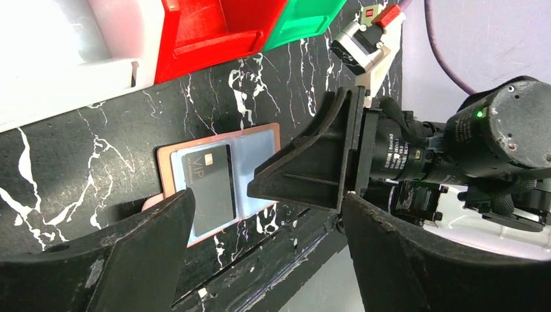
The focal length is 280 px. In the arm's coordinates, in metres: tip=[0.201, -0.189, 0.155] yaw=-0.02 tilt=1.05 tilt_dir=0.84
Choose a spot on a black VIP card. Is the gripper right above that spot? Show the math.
Black VIP card: at (207, 162)
Going straight down, the gripper lands at: (144, 161)
Offset right in the image: about 0.058 m
Offset up in the image: about -0.007 m
Image right, in the arm's axes = (cos(yaw), sin(yaw)) = (cos(-0.02), sin(-0.02)) = (1.000, -0.020)
Image up, in the arm's axes = (-sin(yaw), cos(yaw)) = (0.020, 1.000)
Move = offset right * image right + offset up * image up = 0.058 * (1.000, -0.020) + (-0.007) * (0.020, 1.000) = (0.058, -0.008) m
Goal = tip + move = (0.201, -0.189) + (0.058, -0.008) = (0.259, -0.197) m
Length of the move = sqrt(0.058^2 + (-0.008)^2) = 0.059 m
Lined up (within 0.02 m)? 0.059 >= 0.02, so no
